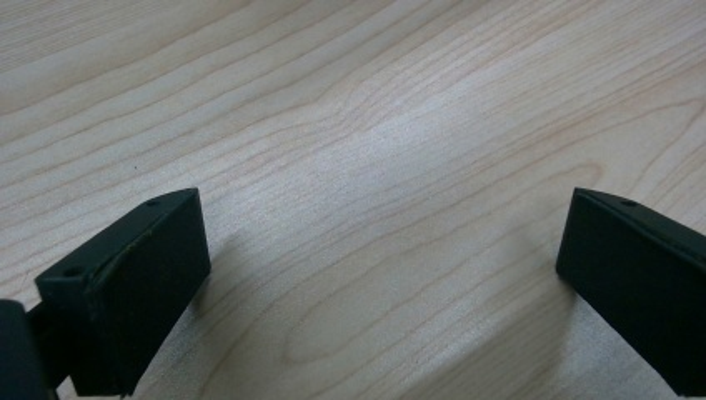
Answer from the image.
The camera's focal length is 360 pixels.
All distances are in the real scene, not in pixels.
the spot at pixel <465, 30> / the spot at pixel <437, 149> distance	61 mm
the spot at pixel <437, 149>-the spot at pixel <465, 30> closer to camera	The spot at pixel <437, 149>
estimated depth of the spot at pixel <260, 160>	120 mm
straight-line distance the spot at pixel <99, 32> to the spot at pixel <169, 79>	42 mm
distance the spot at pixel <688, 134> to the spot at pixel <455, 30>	92 mm
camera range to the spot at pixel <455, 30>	148 mm
